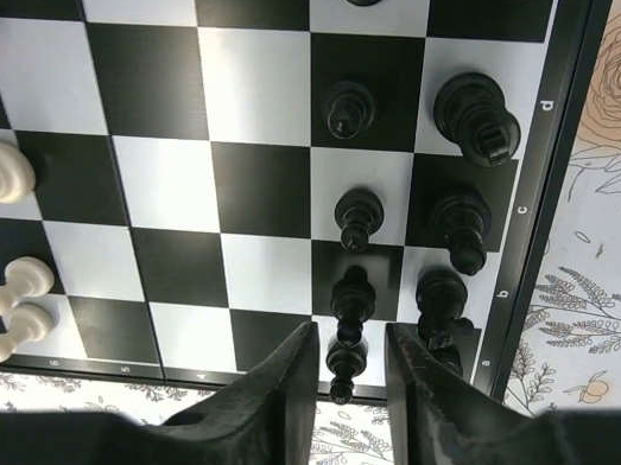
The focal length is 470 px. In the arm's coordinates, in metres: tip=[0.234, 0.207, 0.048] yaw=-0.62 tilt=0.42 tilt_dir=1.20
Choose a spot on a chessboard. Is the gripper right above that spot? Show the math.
Chessboard: pixel (160, 106)
Where the gripper would land: (348, 334)
Offset right in the image ≈ -0.058 m
Offset up in the image ≈ 0.068 m
Image right, in the arm's axes = (cos(yaw), sin(yaw)) = (cos(-0.62), sin(-0.62)) = (0.814, -0.581)
Image up, in the arm's axes = (-sin(yaw), cos(yaw)) = (0.581, 0.814)
Move = offset right * image right + offset up * image up = -0.058 * (0.814, -0.581) + 0.068 * (0.581, 0.814) = (-0.008, 0.089) m
Target = tip + move = (0.234, 0.207) + (-0.008, 0.089) = (0.226, 0.296) m
Distance to move = sqrt((-0.008)^2 + 0.089^2) = 0.089 m
Lined up (within 0.02 m)? 0.089 >= 0.02, so no
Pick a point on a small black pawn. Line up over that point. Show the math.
Small black pawn: pixel (357, 212)
Where the gripper would land: (348, 334)
Offset right in the image ≈ 0.002 m
Offset up in the image ≈ 0.037 m
Image right, in the arm's axes = (cos(yaw), sin(yaw)) = (cos(-0.62), sin(-0.62)) = (0.814, -0.581)
Image up, in the arm's axes = (-sin(yaw), cos(yaw)) = (0.581, 0.814)
Move = offset right * image right + offset up * image up = 0.002 * (0.814, -0.581) + 0.037 * (0.581, 0.814) = (0.023, 0.029) m
Target = tip + move = (0.234, 0.207) + (0.023, 0.029) = (0.257, 0.236) m
Distance to move = sqrt(0.023^2 + 0.029^2) = 0.037 m
Lined up before moving (within 0.02 m)? 0.037 >= 0.02, so no
